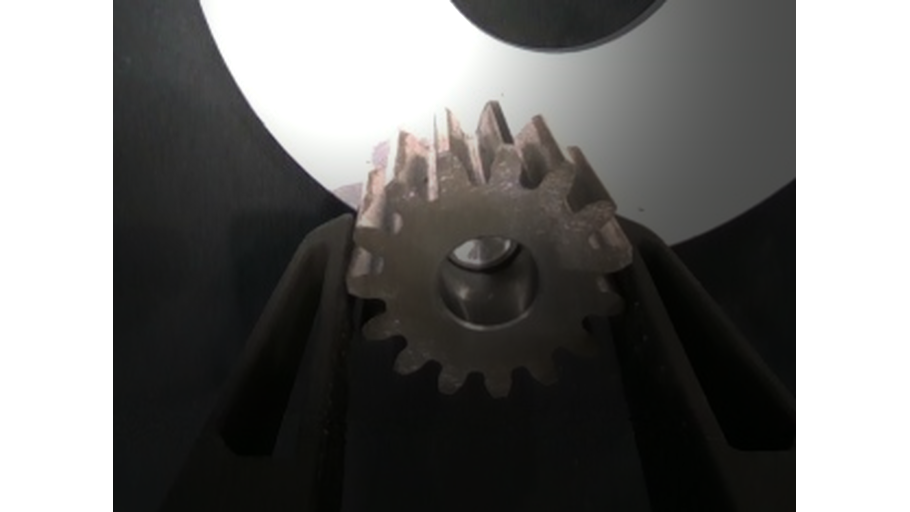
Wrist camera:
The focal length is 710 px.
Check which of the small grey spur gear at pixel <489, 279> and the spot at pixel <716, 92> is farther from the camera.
Probably the spot at pixel <716, 92>.
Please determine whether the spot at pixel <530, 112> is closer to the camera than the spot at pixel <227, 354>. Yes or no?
Yes.
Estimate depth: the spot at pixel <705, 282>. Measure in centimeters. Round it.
Roughly 16 cm from the viewpoint.
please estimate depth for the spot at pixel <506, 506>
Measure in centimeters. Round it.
Roughly 18 cm.
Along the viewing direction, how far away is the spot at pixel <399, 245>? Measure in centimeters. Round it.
Approximately 10 cm.
